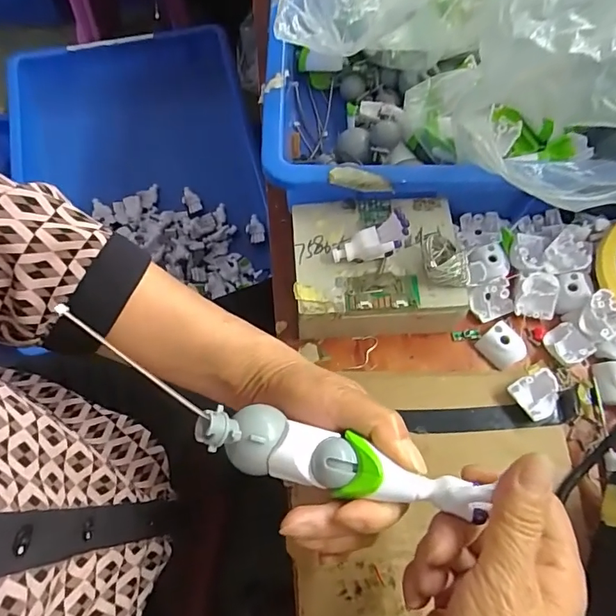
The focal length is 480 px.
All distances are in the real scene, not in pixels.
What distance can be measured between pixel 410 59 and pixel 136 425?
0.39 metres

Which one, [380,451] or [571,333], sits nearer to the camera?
[380,451]

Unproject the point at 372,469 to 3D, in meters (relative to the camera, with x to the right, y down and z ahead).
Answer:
(0.032, 0.079, 0.233)

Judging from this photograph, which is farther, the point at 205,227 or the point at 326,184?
the point at 205,227

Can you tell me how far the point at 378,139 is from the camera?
398 mm

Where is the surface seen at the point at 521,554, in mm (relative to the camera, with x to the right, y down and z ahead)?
(87, 100, 193)

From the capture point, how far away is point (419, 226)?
36.1cm

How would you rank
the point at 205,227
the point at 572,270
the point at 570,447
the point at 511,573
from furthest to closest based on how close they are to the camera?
the point at 205,227
the point at 572,270
the point at 570,447
the point at 511,573

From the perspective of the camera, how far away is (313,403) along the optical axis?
0.26 meters

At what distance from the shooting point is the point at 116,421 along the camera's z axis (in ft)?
1.24

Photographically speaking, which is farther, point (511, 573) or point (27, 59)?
point (27, 59)

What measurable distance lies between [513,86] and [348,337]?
202 millimetres

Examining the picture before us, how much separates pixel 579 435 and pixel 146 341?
0.31 metres

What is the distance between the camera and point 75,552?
246 millimetres

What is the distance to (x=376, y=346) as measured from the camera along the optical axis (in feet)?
1.23

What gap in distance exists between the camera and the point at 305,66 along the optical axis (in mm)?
458

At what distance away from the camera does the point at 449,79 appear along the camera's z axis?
37.4cm

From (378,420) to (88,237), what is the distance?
0.20 meters

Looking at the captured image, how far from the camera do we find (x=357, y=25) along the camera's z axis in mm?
338

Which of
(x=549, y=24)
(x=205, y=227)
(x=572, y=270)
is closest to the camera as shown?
(x=549, y=24)

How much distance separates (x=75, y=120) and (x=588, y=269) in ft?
3.08

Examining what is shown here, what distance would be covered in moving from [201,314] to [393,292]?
0.435 ft

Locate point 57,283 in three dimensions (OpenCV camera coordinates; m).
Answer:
(-0.143, -0.014, 0.271)
